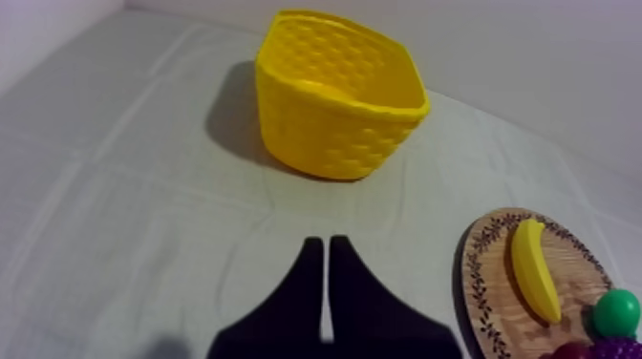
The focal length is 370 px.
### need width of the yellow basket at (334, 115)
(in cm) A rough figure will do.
approximately 18cm

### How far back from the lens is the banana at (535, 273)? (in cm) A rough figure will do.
approximately 36cm

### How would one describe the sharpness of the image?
Slightly blurry

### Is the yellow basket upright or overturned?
The yellow basket is standing upright.

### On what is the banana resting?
A round wooden board

